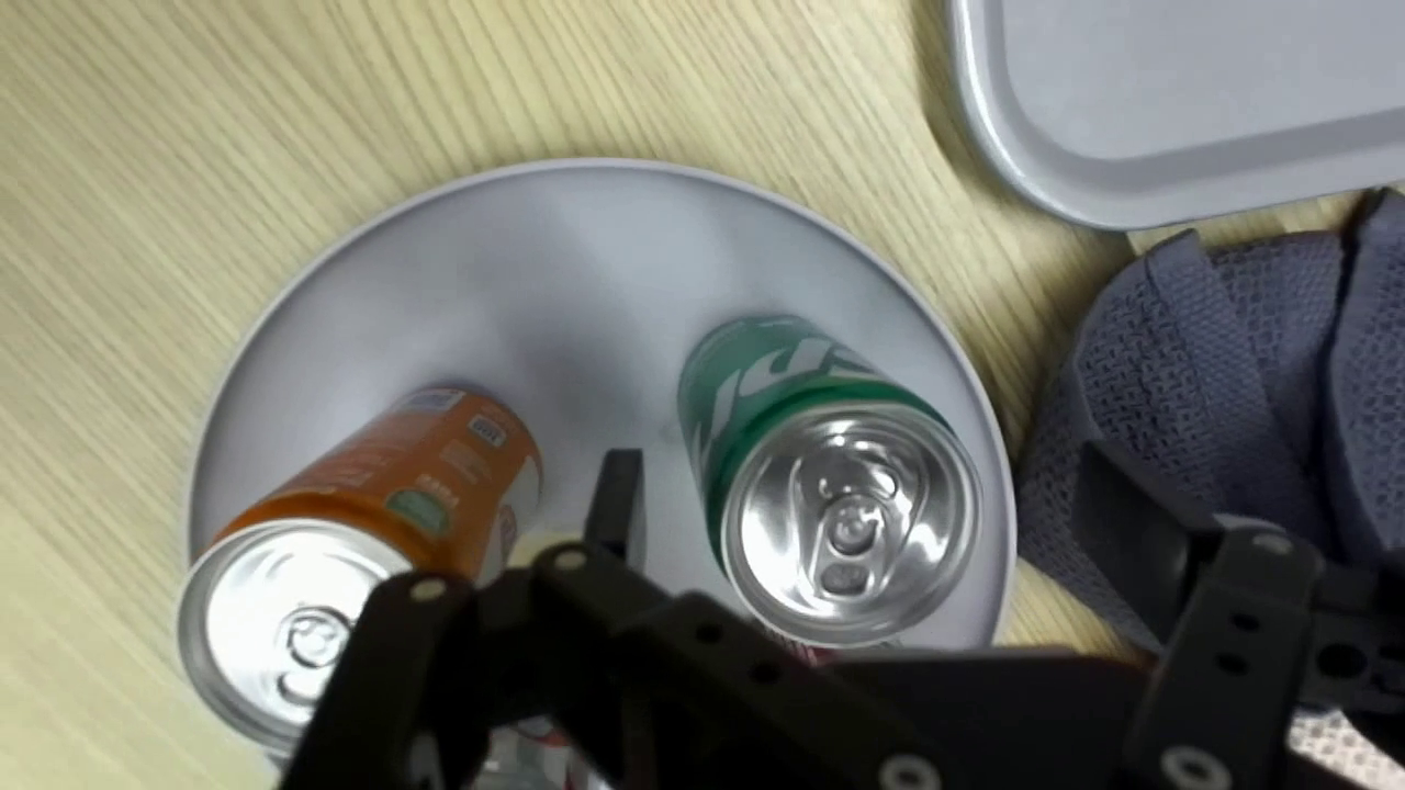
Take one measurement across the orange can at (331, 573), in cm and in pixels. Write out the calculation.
Real size ~ 10.7 cm
Opposite edges: (198, 692), (513, 413)
Apparent size = sqrt((513 - 198)**2 + (692 - 413)**2) = 421 px
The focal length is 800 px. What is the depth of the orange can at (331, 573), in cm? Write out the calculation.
Depth = focal length * real size / apparent size = 800 * 10.7 / 421 = 20.3 cm
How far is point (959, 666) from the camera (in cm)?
9.3
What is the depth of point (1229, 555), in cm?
10.8
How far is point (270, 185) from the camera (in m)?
0.237
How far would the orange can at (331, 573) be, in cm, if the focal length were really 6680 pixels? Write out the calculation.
Depth = focal length * real size / apparent size = 6680 * 10.7 / 421 = 169.8 cm
